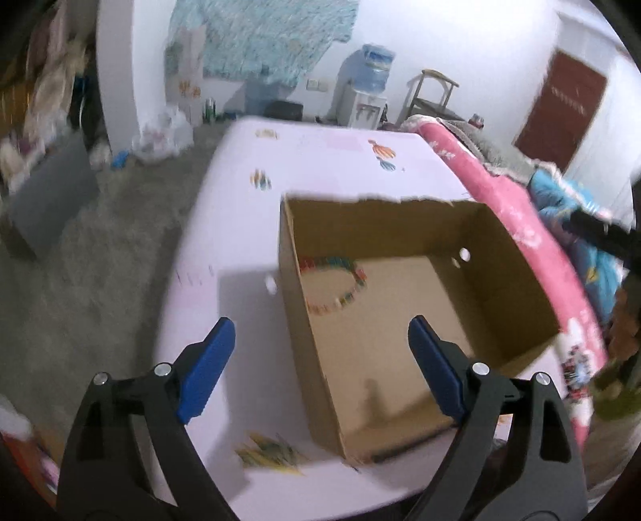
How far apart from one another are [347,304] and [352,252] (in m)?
0.072

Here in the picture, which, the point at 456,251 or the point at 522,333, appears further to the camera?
the point at 456,251

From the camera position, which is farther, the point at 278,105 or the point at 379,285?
the point at 278,105

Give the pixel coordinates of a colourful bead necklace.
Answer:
(337, 287)

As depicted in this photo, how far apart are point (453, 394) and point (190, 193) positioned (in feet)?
3.976

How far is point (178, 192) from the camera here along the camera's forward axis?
1.011 m

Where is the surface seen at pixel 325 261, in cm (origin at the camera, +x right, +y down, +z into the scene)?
(0.5, 0.9, 32.3)

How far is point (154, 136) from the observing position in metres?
1.074

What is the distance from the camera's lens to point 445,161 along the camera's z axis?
61.0cm

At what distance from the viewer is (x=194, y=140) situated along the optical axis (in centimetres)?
133.5

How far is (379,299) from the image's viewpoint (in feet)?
0.997

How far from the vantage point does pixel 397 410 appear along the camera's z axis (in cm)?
21.9

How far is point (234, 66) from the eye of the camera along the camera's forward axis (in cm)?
131.3

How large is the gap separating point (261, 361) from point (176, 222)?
90.2 centimetres

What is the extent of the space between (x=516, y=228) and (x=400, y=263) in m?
0.351

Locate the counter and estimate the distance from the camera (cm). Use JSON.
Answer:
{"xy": [240, 225], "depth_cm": 34.0}

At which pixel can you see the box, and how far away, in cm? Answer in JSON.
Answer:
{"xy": [401, 289], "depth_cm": 32.0}

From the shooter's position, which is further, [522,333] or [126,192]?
[126,192]

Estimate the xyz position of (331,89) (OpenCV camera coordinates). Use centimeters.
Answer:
(7.7, -132.4, 165.6)

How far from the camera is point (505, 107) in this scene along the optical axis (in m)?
1.758
